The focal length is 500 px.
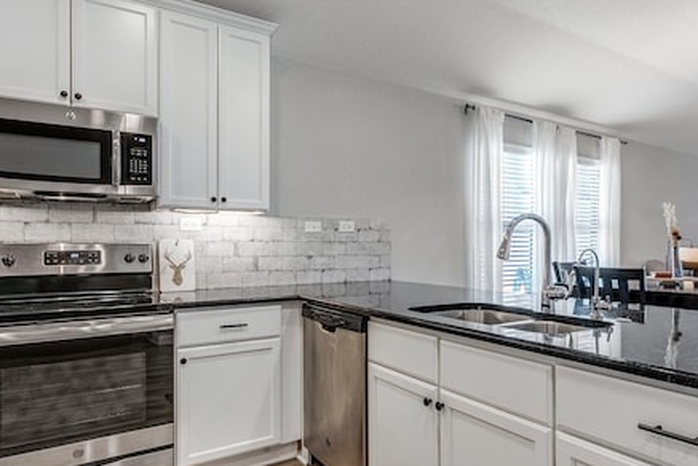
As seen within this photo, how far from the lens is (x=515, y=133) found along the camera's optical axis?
457cm

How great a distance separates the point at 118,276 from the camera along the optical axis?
2705 millimetres

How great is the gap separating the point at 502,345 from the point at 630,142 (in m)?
5.39

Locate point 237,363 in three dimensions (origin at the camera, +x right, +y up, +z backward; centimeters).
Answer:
(-56, -66, -255)

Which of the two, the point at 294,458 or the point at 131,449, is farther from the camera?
the point at 294,458

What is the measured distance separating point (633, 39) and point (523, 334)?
8.84 ft

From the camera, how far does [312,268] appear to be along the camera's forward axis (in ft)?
11.0

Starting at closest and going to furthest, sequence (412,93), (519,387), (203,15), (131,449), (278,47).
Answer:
(519,387) → (131,449) → (203,15) → (278,47) → (412,93)

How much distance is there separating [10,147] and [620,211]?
565 cm

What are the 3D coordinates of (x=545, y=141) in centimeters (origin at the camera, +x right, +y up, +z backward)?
(194, 90, -477)

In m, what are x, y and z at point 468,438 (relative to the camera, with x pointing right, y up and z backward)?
(0.40, -0.68, -1.62)

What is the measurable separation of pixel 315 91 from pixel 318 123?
22cm

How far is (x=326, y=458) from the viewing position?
8.14 ft

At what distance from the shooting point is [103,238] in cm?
272

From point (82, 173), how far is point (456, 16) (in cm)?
216

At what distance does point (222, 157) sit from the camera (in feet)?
9.11

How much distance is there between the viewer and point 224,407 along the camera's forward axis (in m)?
2.53

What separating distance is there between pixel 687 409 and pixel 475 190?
328 cm

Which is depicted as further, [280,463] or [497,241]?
[497,241]

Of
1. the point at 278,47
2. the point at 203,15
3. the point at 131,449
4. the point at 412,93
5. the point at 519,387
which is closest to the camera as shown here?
the point at 519,387

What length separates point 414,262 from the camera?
12.8 ft

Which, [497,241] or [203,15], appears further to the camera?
[497,241]

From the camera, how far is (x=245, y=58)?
9.32 feet
